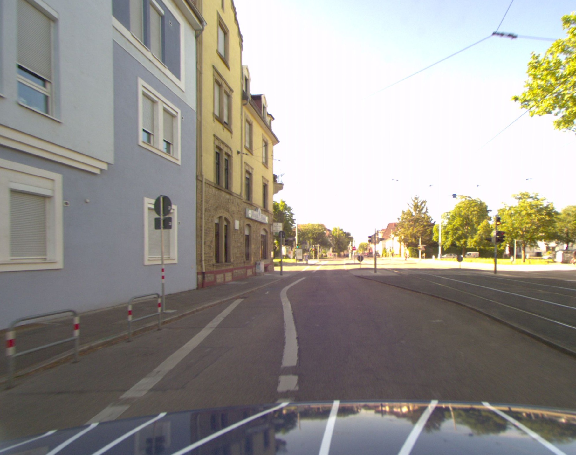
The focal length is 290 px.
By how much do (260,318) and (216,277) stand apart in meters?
7.71

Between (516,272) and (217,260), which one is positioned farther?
(516,272)

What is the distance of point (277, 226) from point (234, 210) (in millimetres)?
7632

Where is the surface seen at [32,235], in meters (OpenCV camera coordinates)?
(-5.60, 0.24, 7.60)

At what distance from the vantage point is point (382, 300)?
9322 mm

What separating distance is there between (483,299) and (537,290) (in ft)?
12.7

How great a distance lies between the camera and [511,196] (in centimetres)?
3270

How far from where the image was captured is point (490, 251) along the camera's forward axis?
6624 centimetres

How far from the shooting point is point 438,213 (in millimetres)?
53758

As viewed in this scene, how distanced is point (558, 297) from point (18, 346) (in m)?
14.4

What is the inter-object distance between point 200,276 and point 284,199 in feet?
174

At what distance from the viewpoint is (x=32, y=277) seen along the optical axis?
7.39m

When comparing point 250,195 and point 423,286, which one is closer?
point 423,286

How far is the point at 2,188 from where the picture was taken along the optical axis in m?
7.04

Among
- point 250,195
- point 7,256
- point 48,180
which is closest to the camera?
point 7,256

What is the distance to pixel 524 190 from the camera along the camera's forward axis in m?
31.7

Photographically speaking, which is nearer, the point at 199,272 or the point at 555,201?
the point at 199,272

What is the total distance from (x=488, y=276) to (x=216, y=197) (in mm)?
16703

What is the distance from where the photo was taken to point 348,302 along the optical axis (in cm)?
947

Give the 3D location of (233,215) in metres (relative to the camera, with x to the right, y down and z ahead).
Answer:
(-2.94, -0.60, 17.54)

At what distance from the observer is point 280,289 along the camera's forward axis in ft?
46.7

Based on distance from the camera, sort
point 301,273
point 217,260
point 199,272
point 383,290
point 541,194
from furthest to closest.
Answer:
1. point 541,194
2. point 301,273
3. point 217,260
4. point 199,272
5. point 383,290

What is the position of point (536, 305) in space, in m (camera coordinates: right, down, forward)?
(7.20, 2.22, 7.14)
